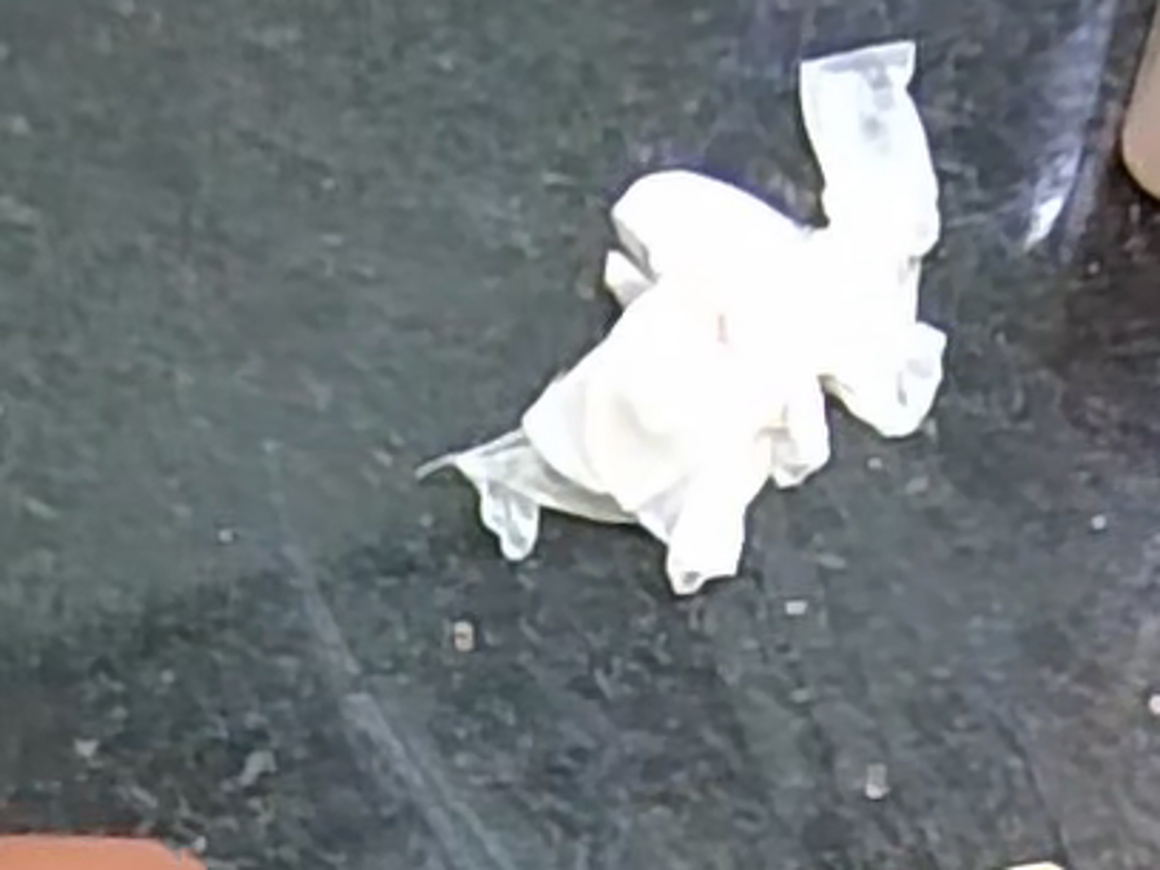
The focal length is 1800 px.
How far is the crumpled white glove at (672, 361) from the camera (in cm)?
20.7
